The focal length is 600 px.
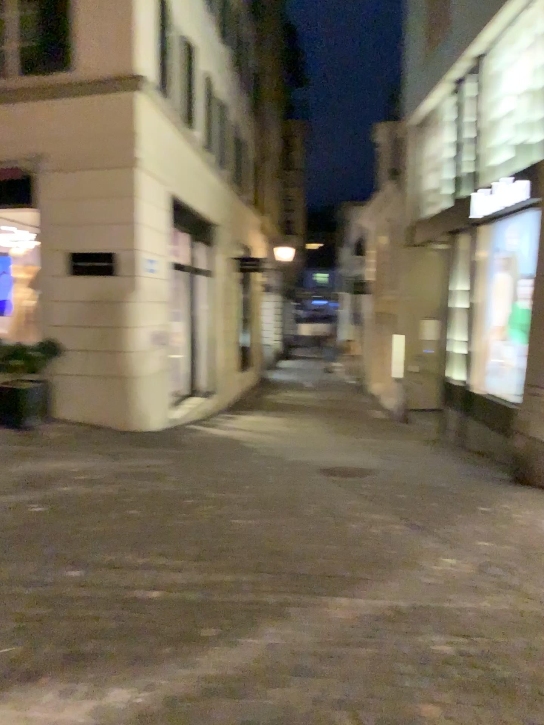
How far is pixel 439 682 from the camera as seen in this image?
95.6 inches

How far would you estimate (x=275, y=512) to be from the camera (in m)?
4.96

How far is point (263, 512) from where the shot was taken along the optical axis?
195 inches

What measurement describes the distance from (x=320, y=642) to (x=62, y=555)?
1850 millimetres

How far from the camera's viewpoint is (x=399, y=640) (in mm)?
2771

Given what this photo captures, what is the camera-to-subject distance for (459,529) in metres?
4.61

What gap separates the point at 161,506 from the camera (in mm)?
4953

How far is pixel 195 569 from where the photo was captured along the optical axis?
142 inches

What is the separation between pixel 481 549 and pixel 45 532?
3.03 meters

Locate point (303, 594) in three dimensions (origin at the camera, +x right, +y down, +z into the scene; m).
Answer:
(0.17, 1.30, 3.26)

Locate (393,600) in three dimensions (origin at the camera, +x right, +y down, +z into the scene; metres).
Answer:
(0.66, 1.31, 3.23)

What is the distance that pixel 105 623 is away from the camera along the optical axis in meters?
2.85

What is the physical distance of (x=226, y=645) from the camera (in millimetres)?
2654

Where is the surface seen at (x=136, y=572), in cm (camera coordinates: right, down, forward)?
(-79, 127, 352)
